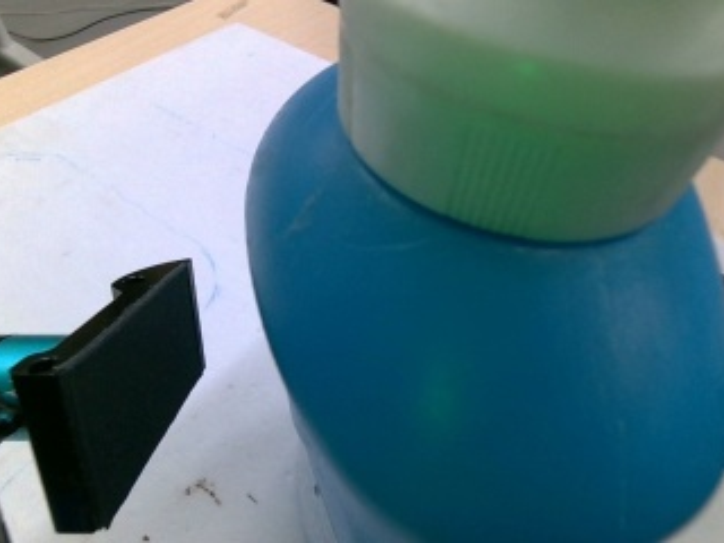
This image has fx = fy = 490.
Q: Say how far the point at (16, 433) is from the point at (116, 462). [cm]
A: 1.4 centimetres
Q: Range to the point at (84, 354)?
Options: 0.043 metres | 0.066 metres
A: 0.066 metres
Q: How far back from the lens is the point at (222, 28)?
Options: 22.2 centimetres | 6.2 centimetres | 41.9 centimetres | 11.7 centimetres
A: 41.9 centimetres
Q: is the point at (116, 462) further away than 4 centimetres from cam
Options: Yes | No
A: Yes
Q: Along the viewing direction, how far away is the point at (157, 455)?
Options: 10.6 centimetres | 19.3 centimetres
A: 19.3 centimetres
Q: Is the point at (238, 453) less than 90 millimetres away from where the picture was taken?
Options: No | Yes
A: No
